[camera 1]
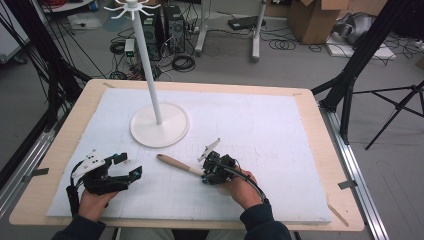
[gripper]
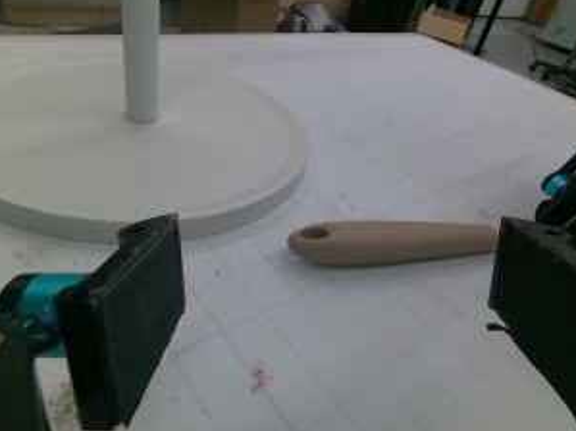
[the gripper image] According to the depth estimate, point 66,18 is 2.093 m from the camera.
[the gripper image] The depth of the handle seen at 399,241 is 0.201 m.
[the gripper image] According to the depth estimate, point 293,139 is 0.276 m from the camera.
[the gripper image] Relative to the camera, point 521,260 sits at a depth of 0.088 m.
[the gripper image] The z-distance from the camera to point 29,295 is 0.077 m.
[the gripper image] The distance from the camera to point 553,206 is 0.252 m.
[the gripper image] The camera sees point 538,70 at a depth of 3.111 m.
